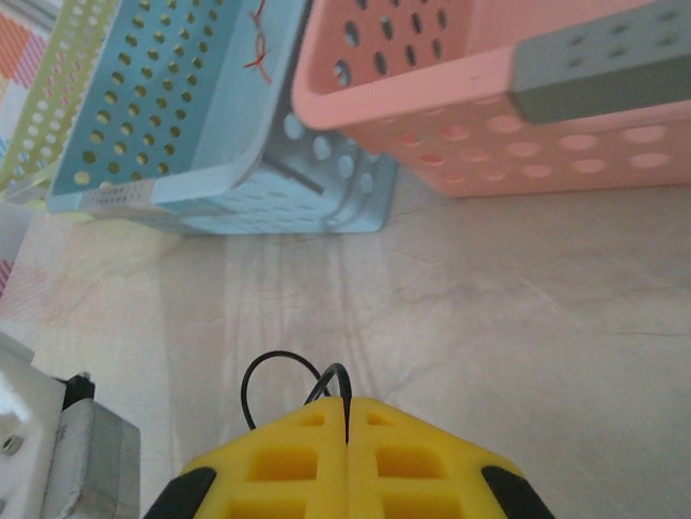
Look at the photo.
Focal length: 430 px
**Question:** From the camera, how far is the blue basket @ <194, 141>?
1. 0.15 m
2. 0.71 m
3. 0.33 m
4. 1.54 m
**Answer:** 3

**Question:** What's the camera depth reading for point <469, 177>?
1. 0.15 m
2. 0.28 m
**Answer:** 1

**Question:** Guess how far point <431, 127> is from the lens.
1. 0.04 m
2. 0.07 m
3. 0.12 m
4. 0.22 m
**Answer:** 3

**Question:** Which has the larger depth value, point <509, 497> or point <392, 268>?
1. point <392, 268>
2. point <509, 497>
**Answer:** 1

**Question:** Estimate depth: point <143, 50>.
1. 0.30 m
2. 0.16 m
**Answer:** 1

